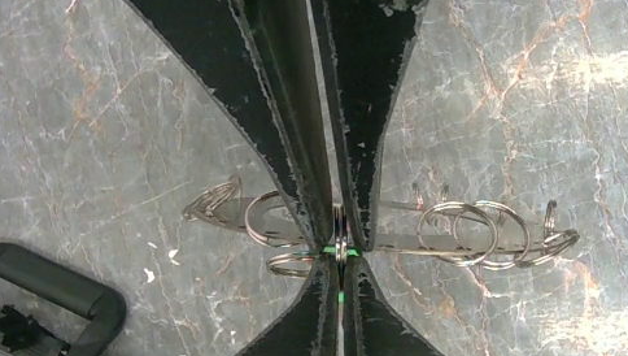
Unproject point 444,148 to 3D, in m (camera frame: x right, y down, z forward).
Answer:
(0.086, -0.019, 0.365)

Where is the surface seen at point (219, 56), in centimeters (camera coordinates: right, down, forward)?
(-1.5, -1.9, 9.2)

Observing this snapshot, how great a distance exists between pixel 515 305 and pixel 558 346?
0.119 feet

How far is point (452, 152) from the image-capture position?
1.192 ft

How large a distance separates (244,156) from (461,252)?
16.3cm

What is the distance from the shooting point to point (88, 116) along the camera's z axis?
433 millimetres

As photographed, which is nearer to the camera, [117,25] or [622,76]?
[622,76]

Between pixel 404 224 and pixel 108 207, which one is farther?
pixel 108 207

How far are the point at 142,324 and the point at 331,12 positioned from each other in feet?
1.254

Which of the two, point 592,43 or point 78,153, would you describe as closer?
point 592,43

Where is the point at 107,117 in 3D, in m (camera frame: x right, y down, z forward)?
(-0.153, -0.045, 0.429)

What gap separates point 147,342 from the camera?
417 mm

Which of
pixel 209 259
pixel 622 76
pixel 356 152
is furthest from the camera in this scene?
pixel 209 259

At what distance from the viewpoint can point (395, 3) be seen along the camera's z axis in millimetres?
82

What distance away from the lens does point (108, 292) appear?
414 mm

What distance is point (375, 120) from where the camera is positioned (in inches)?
4.04

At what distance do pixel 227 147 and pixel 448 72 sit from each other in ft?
0.527

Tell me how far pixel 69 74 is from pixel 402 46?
0.405m

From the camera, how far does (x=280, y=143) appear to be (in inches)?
4.27

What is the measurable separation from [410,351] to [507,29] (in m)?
0.318

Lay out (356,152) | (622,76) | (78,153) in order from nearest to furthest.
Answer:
(356,152)
(622,76)
(78,153)

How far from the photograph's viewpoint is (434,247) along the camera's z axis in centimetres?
36.6

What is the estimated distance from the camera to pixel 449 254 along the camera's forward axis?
1.185 ft
